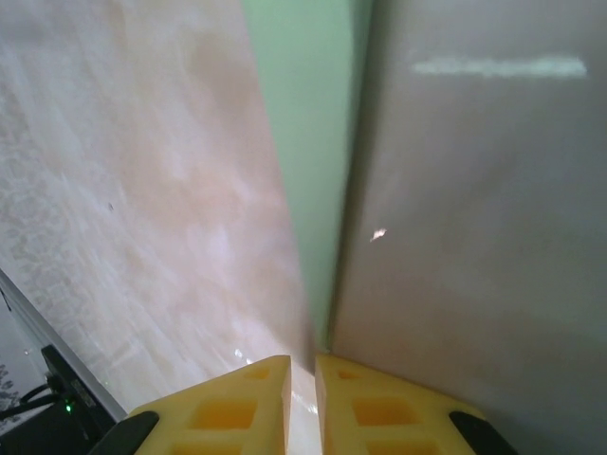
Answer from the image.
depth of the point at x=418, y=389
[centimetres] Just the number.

7.1

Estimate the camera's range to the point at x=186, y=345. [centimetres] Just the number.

14.3

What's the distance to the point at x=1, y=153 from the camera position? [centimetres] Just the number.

22.6

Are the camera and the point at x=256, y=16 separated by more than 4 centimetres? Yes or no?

Yes.

